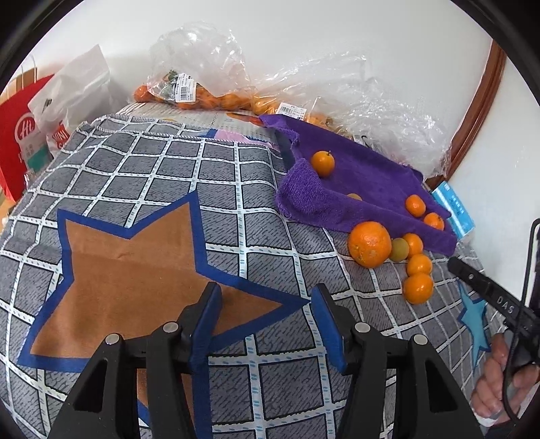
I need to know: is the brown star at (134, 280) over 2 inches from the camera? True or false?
true
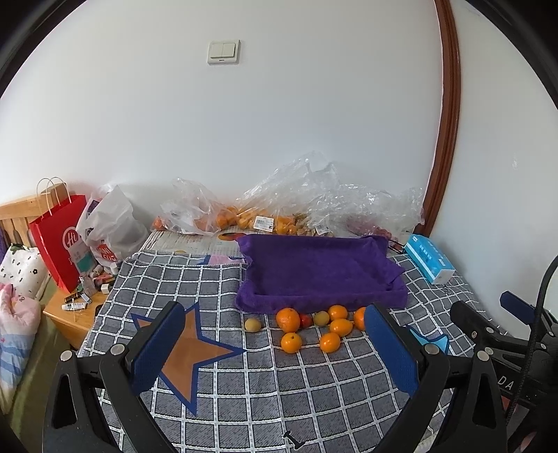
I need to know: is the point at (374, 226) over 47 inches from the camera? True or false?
false
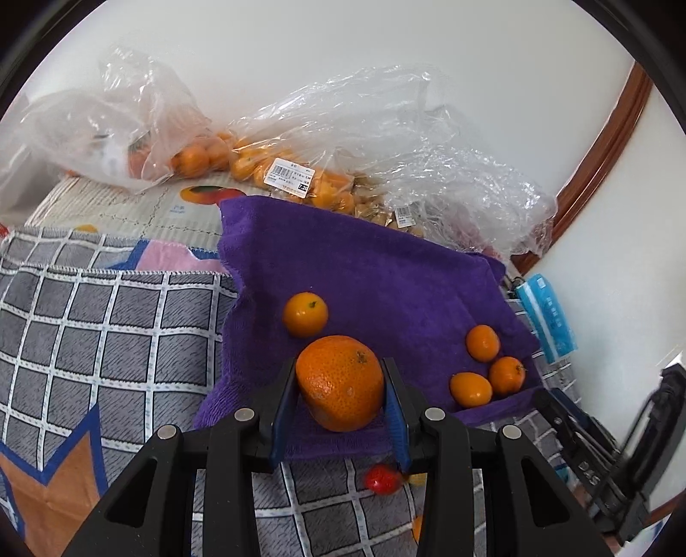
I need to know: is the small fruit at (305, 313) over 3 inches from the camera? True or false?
true
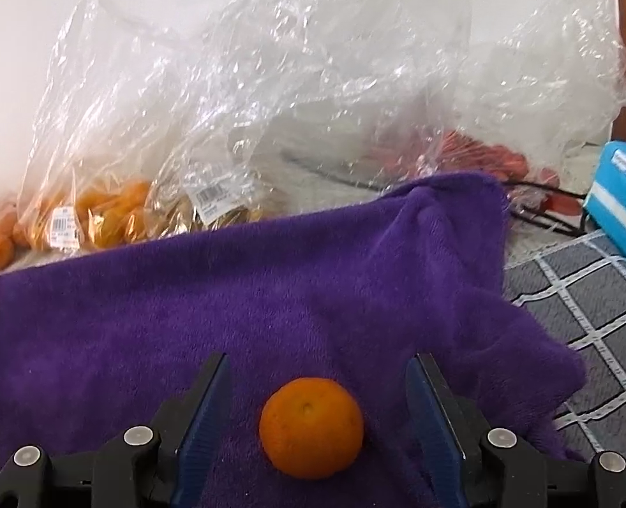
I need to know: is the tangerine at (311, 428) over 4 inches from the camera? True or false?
true
